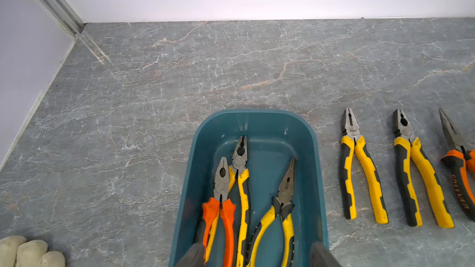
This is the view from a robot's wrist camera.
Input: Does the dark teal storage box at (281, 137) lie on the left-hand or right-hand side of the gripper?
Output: The answer is right.
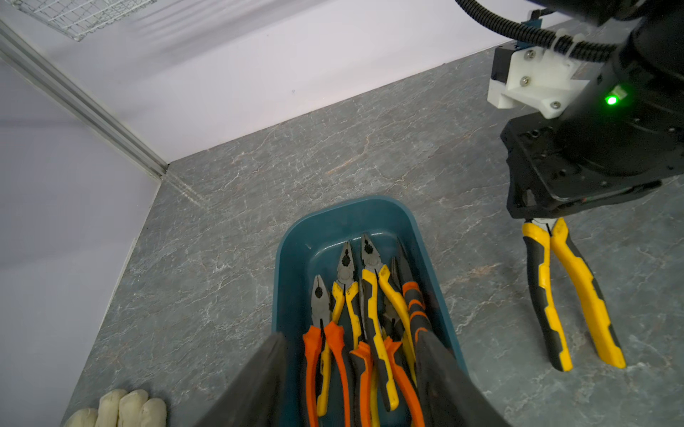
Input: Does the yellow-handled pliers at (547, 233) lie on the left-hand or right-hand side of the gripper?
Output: The answer is right.
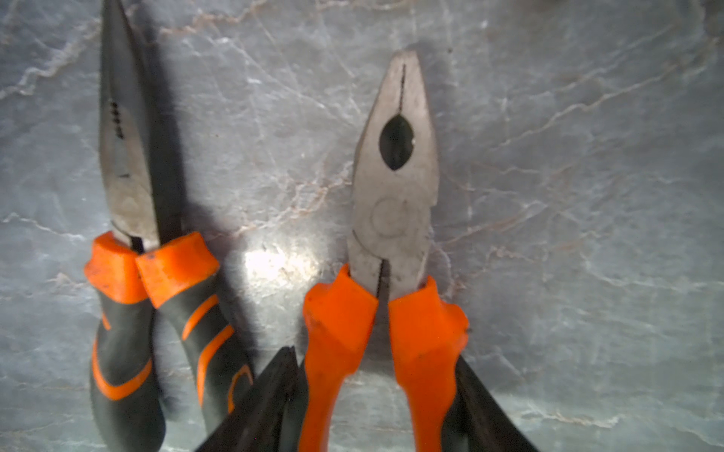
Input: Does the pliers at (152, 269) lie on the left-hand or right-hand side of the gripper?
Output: The answer is left.
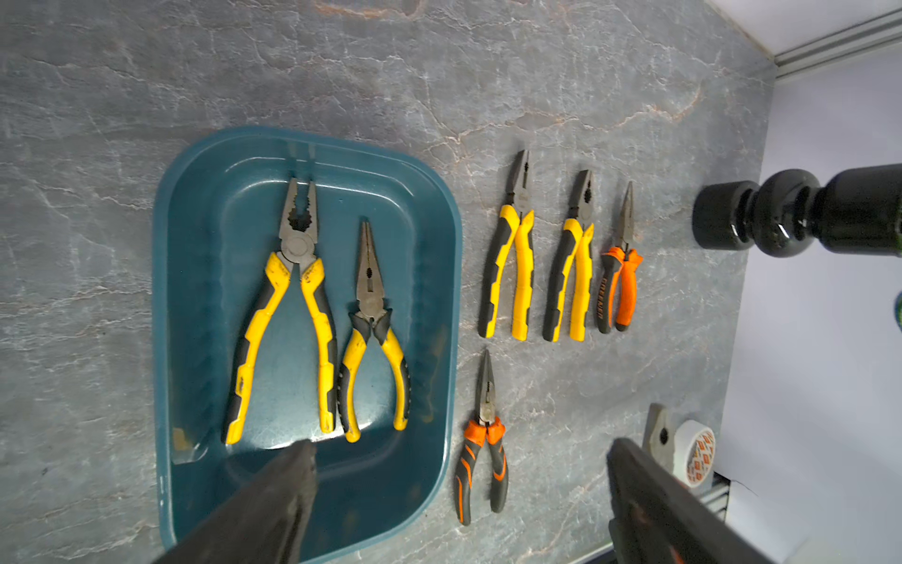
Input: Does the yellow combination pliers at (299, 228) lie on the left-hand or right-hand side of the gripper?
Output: The answer is left.
